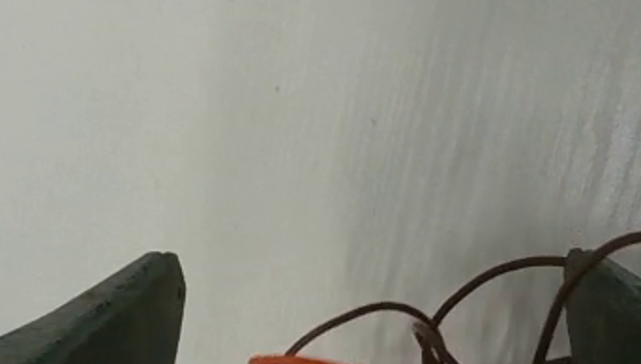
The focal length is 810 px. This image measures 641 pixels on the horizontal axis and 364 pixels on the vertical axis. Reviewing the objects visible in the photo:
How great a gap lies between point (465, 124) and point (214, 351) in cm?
10.8

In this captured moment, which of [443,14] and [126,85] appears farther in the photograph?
[126,85]

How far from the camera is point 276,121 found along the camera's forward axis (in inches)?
8.79

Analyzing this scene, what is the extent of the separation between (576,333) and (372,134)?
80 millimetres

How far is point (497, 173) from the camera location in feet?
0.585

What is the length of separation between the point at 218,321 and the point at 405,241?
74 mm

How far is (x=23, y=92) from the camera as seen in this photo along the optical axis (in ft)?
1.022

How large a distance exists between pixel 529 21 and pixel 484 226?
0.046 meters

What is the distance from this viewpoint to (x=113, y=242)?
0.275 meters

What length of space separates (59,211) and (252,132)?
4.04 inches

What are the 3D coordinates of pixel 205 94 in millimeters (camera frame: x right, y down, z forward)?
(-34, -26, 243)

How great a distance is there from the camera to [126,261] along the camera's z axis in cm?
27.1

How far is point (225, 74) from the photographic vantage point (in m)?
0.237

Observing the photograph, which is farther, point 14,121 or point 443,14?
point 14,121

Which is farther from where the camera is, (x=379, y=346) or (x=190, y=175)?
(x=190, y=175)

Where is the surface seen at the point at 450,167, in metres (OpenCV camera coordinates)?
(0.031, -0.003, 0.187)

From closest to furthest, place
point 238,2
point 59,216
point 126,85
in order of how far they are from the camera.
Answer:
point 238,2, point 126,85, point 59,216

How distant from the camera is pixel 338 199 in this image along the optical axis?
0.210 metres

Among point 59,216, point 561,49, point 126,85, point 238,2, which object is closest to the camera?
point 561,49

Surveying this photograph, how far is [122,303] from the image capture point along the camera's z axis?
4.61 inches

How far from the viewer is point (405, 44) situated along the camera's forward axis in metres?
0.194

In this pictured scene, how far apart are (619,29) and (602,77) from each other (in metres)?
0.010

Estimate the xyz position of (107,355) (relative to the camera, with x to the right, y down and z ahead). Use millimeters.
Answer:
(-28, 23, 111)
